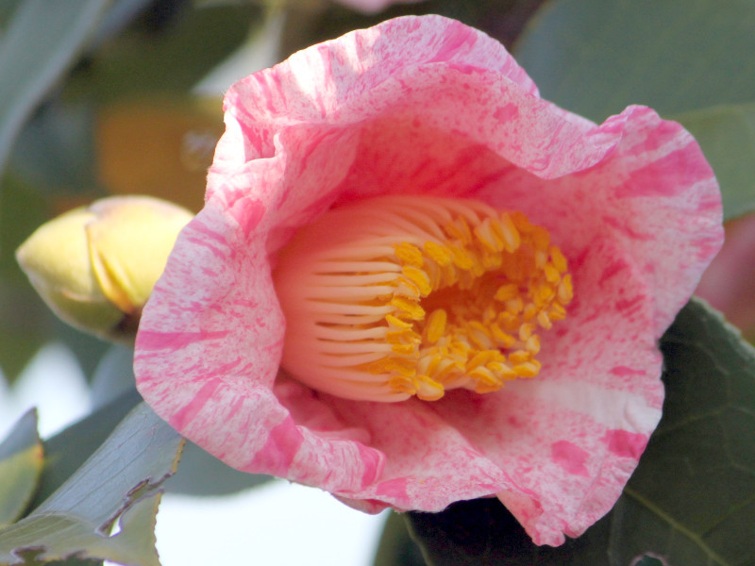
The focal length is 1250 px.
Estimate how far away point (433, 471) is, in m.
0.145
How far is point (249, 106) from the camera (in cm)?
14.0
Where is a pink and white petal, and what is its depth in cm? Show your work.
Location: (360, 73)
Edge pixels: (225, 107), (496, 41)
Span in the image = sqrt((496 - 225)**2 + (107 - 41)**2) = 279 px
Physical span ~ 3.1 cm
Depth = focal length * physical span / span in the image = 1250 * 3.1 / 279 = 13.9 cm
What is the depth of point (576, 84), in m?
0.200
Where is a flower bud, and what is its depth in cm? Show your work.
Location: (103, 260)
Edge pixels: (44, 300), (184, 209)
Span in the image = sqrt((184 - 44)**2 + (300 - 209)**2) = 167 px
Physical span ~ 2.3 cm
Depth = focal length * physical span / span in the image = 1250 * 2.3 / 167 = 17.2 cm
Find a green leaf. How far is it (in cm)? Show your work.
Location: (80, 443)
Edge pixels: (32, 506), (134, 390)
Span in the image = sqrt((134 - 32)**2 + (506 - 390)**2) = 154 px
Physical span ~ 2.2 cm
Depth = focal length * physical span / span in the image = 1250 * 2.2 / 154 = 17.9 cm
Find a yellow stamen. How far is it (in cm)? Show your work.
Location: (418, 298)
Edge pixels: (285, 309), (571, 284)
Span in the image = sqrt((571 - 285)**2 + (309 - 284)**2) = 287 px
Physical span ~ 3.6 cm
Depth = focal length * physical span / span in the image = 1250 * 3.6 / 287 = 15.7 cm
